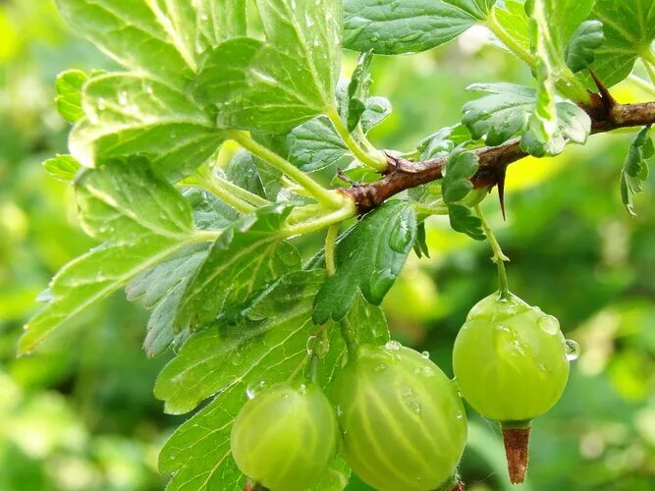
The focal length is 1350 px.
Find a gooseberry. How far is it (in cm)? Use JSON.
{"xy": [512, 368], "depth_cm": 17.0}
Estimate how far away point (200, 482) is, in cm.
17.6
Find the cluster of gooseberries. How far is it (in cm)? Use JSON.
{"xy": [487, 369], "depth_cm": 17.2}
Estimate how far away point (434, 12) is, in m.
0.185
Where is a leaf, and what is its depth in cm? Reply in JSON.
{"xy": [217, 419], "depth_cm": 17.5}
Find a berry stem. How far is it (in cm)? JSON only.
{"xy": [497, 253], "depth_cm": 18.0}
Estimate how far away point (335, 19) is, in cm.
16.7
